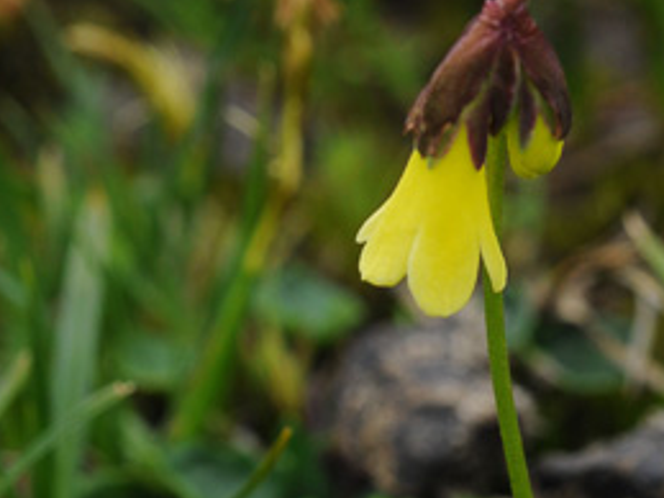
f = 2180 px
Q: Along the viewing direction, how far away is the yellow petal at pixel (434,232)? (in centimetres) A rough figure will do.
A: Looks like 26 centimetres.
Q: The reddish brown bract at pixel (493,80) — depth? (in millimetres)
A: I'd say 255 millimetres.
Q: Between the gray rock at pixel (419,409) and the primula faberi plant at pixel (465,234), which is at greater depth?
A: The gray rock lies farther out.
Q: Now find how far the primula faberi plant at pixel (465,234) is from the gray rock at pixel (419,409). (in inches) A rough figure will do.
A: Roughly 6 inches.
